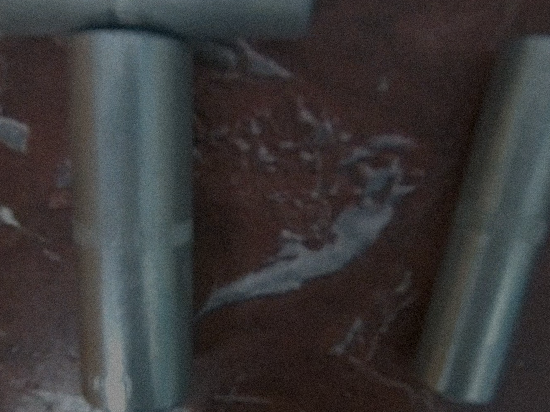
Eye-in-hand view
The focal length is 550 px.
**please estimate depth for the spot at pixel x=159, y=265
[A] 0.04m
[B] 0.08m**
B

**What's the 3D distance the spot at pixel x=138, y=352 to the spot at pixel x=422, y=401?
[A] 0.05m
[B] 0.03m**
A

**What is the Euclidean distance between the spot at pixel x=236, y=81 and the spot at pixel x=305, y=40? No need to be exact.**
0.01m

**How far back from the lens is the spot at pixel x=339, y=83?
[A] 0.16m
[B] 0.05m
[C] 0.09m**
C

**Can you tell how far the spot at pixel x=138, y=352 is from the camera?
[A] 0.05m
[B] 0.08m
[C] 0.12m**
B

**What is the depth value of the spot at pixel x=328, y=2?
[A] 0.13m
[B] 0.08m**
B

